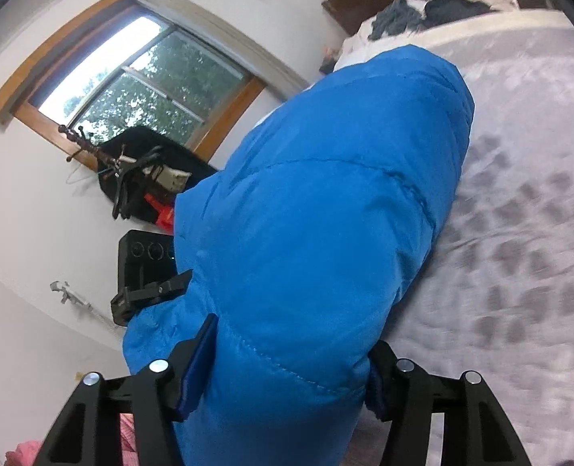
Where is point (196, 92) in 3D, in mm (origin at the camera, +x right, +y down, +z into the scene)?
(-731, -1186, 1715)

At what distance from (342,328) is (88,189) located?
5.498ft

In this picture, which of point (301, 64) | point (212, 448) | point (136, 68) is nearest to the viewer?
point (212, 448)

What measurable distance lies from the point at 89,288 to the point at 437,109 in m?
1.634

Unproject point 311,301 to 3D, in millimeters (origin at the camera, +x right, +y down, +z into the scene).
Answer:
(8, 22, 77)

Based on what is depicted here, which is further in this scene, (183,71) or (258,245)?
(183,71)

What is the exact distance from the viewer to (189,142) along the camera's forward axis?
5.555ft

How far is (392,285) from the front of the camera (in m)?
0.084

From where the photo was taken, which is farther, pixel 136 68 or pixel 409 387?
pixel 136 68

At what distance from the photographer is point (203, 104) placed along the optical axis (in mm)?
1752

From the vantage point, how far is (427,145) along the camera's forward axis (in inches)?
3.97

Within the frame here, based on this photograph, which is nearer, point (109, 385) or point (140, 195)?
point (109, 385)

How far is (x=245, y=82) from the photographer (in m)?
1.913

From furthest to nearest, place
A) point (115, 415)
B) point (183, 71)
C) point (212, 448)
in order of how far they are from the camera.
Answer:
point (183, 71) > point (212, 448) > point (115, 415)

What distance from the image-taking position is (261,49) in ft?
5.783

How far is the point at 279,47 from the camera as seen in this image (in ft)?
6.403

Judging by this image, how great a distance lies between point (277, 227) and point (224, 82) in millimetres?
2306

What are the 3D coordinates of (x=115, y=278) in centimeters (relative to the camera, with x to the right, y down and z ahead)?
(-104.9, 25.9, 122.5)

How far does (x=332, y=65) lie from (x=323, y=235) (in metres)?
2.865

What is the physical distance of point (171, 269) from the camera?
0.277 m

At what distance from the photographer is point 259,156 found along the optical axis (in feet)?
0.370

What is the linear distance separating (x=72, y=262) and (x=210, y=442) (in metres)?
1.545

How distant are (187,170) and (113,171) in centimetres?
44.9
